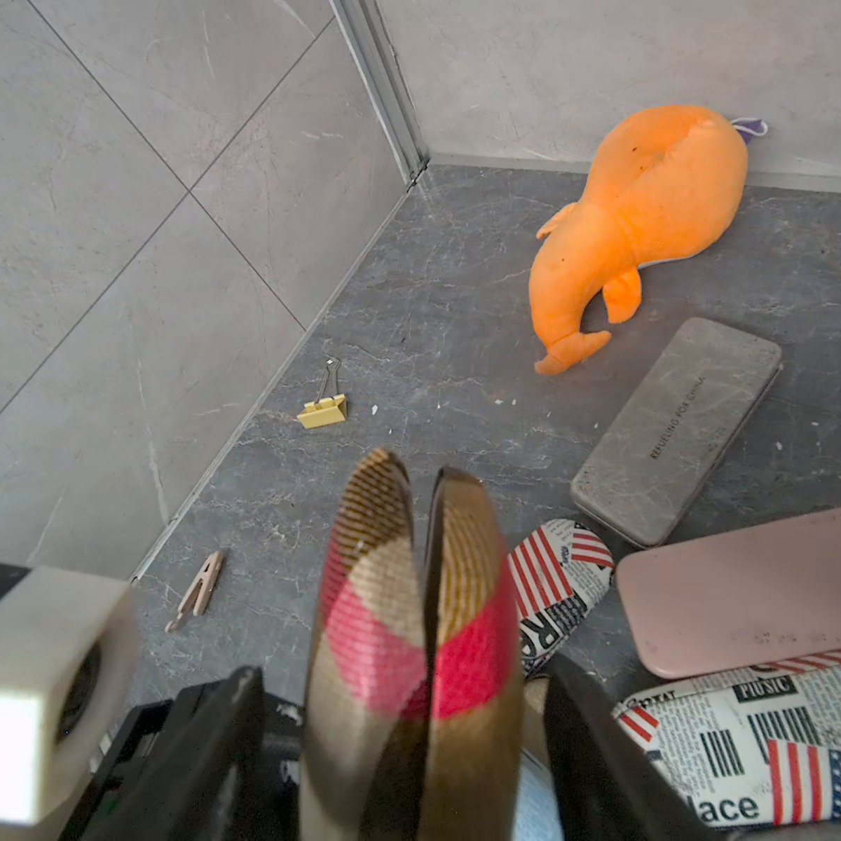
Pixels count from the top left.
Question: longest dimension the grey-brown case at (638, 483)
(in cm) No need to be exact.
Answer: 16 cm

Question: So which is further, the pink case at (787, 588) or the grey-brown case at (638, 483)?
Answer: the grey-brown case

